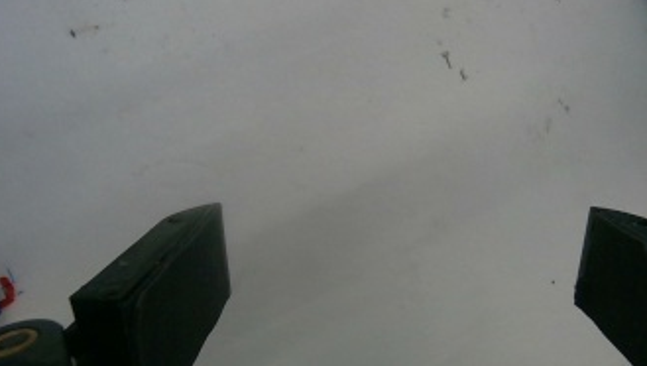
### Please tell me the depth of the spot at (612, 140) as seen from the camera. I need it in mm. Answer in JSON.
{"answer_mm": 189}

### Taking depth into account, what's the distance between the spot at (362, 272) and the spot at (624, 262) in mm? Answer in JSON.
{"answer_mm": 102}

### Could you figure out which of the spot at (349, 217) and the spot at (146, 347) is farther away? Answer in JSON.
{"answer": "spot at (349, 217)"}

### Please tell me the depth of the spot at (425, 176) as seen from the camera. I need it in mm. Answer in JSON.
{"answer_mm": 174}

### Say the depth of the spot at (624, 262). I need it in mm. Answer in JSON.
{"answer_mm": 75}

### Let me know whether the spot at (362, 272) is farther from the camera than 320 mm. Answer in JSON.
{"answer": false}

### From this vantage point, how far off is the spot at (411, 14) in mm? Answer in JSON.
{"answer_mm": 180}

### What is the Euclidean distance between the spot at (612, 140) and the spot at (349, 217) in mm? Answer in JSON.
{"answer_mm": 132}

